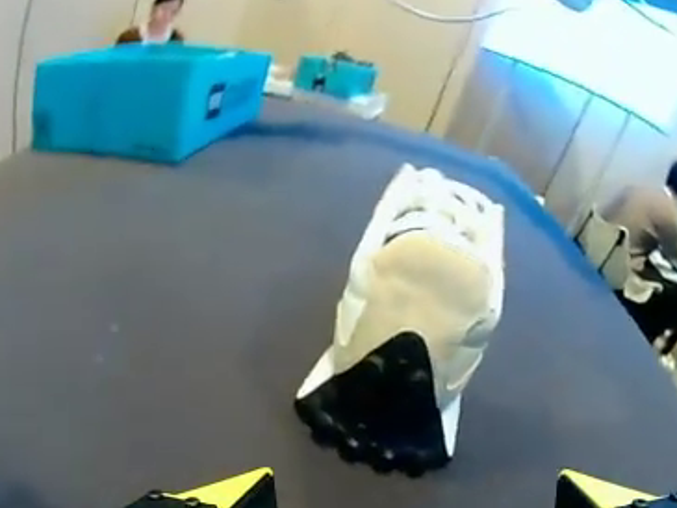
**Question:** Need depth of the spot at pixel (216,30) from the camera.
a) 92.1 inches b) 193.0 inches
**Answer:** a

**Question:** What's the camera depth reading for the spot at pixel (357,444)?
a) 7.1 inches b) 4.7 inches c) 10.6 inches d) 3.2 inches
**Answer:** a

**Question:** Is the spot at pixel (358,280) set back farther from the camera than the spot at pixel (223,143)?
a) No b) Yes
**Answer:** a

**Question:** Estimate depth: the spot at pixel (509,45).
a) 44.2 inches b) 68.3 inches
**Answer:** b

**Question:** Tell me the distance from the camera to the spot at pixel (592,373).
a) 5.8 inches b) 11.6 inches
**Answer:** b

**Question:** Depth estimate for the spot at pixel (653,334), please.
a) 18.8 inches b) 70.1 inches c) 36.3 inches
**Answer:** b

